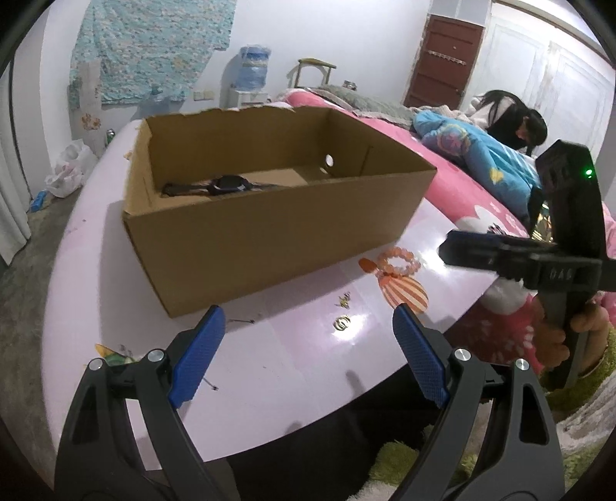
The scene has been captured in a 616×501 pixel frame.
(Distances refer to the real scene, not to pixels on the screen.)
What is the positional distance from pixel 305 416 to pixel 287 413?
0.014 meters

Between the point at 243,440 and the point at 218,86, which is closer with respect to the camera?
the point at 243,440

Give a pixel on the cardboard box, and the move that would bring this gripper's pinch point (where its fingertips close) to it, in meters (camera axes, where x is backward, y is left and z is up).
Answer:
(269, 215), offset (-0.019, 0.026, 0.054)

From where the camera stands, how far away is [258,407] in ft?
0.457

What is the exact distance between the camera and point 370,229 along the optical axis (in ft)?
0.795

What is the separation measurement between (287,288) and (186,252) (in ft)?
0.364

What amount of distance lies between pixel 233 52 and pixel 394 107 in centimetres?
150.0

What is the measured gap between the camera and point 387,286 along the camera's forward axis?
249 mm

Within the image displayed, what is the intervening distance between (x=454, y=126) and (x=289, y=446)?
831 millimetres

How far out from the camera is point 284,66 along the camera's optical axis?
1.691 meters

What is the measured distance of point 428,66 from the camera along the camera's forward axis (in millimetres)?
2067

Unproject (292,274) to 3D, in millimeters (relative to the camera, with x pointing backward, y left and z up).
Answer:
(-223, 16, -28)

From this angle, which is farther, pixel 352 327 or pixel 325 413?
pixel 352 327

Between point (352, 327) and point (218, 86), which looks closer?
point (352, 327)

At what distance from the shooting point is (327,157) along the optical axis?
40.1 centimetres

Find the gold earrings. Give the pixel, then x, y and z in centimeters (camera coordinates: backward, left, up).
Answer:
(342, 321), at (-20.8, -3.0, -7.0)

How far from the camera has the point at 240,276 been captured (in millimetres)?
180

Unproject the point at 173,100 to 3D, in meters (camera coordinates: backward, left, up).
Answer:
(-1.413, 1.107, 1.171)

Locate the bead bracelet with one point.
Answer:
(398, 263)

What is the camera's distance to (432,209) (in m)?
0.364

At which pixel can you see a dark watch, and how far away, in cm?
[227,184], 29.7 cm
